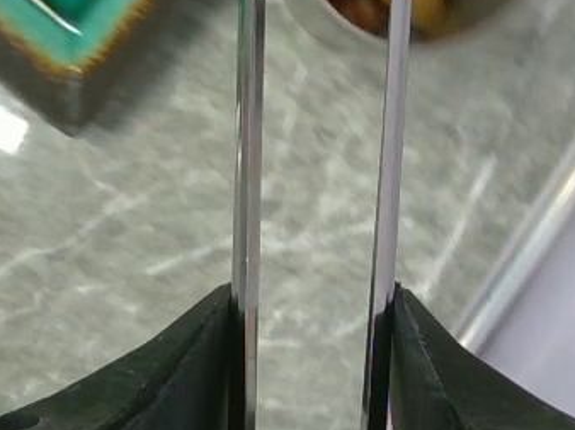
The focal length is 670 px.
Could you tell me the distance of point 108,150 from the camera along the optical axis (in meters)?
0.407

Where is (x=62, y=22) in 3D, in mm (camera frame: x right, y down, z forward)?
(-123, -106, 377)

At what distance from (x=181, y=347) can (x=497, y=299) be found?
1.206ft

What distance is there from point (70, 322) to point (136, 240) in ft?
0.226

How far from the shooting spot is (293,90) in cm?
40.1

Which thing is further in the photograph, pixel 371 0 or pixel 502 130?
pixel 502 130

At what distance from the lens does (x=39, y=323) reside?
0.431m

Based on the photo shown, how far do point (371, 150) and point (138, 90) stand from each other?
0.143 meters

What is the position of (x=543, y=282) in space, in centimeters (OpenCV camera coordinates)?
(17.2, 4.6, 43.8)

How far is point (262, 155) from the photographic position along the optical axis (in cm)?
40.9

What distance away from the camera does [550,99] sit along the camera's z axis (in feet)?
1.331

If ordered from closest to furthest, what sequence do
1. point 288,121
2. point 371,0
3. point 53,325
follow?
point 371,0 → point 288,121 → point 53,325

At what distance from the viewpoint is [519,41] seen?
0.397 meters

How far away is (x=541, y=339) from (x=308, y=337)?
0.157 m

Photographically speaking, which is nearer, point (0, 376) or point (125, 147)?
point (125, 147)

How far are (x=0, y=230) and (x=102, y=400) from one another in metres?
0.364

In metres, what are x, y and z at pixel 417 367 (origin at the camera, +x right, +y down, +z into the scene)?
(0.019, 0.023, 0.098)

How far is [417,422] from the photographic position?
3.65 inches

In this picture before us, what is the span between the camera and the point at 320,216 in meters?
0.419

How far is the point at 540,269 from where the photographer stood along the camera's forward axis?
0.437 meters

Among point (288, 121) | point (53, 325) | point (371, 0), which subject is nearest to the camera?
point (371, 0)

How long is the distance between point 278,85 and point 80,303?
183mm

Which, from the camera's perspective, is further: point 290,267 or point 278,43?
point 290,267
